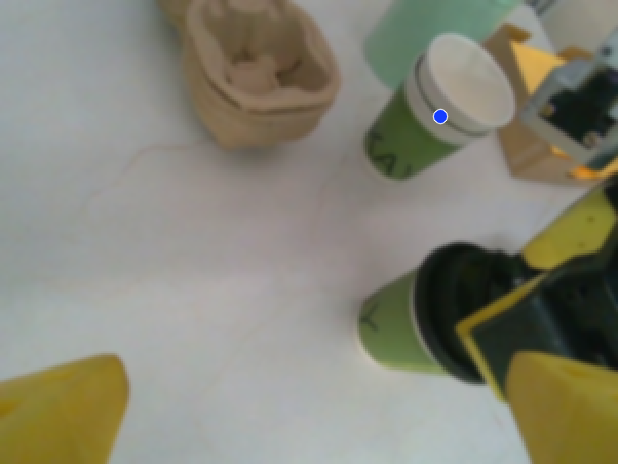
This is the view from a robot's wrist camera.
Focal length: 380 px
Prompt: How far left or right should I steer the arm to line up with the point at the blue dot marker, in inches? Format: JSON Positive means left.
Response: {"left_in": -4}

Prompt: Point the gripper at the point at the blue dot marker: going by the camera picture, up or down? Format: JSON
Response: {"result": "up"}

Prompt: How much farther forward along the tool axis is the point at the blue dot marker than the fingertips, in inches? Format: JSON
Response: {"result_in": 9}

